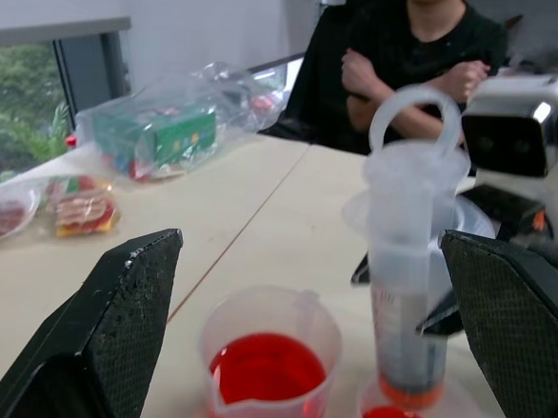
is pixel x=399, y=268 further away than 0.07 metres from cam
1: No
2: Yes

2

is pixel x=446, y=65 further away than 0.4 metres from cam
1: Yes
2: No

1

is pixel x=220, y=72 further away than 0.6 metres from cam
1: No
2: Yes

2

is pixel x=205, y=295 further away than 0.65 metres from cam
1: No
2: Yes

1

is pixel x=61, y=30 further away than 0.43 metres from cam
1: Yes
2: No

1

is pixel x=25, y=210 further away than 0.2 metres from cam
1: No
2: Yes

2

